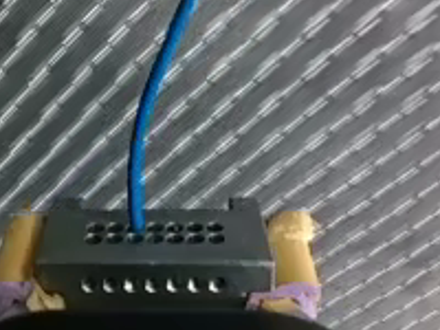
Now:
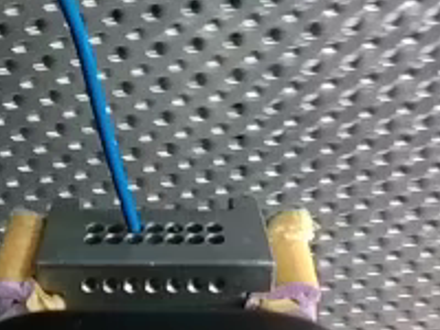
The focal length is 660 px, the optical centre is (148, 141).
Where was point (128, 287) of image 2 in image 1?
moved
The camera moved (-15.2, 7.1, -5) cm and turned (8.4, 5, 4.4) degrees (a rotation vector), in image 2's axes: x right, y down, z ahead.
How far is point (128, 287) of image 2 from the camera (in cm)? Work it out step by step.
Same point in image 1: it moved, so can't triangulate
Depth: about 11.9 cm
